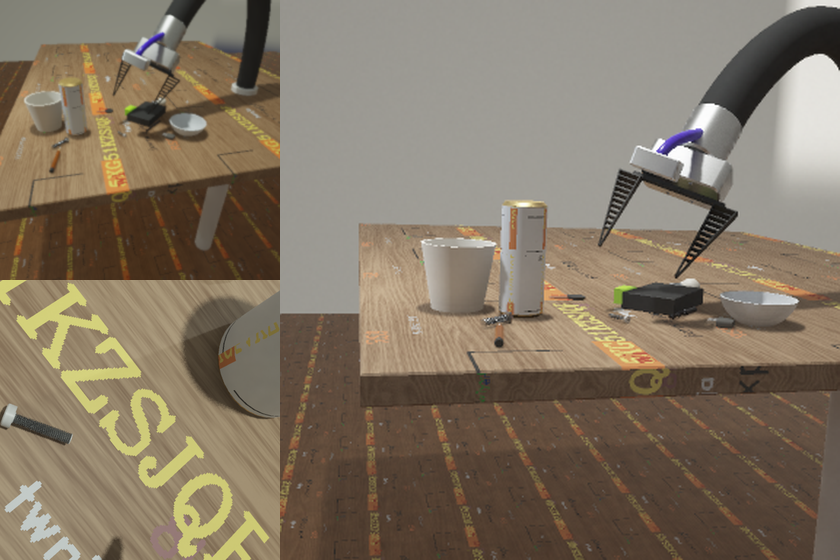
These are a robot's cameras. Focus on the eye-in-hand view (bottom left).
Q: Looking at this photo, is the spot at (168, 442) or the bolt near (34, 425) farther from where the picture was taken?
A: Given the spot at (168, 442) and the bolt near (34, 425), the farther one from the lens is the spot at (168, 442).
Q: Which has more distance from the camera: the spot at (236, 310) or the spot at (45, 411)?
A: Ranking the spot at (45, 411) and the spot at (236, 310) by depth, the farther comes out as the spot at (236, 310).
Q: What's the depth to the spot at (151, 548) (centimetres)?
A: From where the picture was taken, the spot at (151, 548) is about 17.8 centimetres away.
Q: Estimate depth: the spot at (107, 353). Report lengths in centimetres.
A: From the lens, the spot at (107, 353) is about 18.6 centimetres away.
